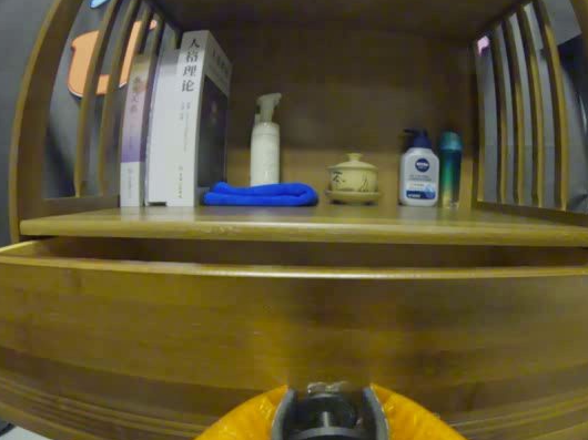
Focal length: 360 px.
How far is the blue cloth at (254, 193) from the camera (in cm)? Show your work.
Physical size ≈ 13.8 cm
Opposite edges: (205, 193), (316, 193)
Size in the image = 316 − 205 = 111 px
Depth = focal length × physical size ÷ size in the image = 360 × 13.8 ÷ 111 = 44.8 cm
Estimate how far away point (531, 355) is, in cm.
14.4
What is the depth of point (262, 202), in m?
0.42
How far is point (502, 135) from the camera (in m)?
0.46
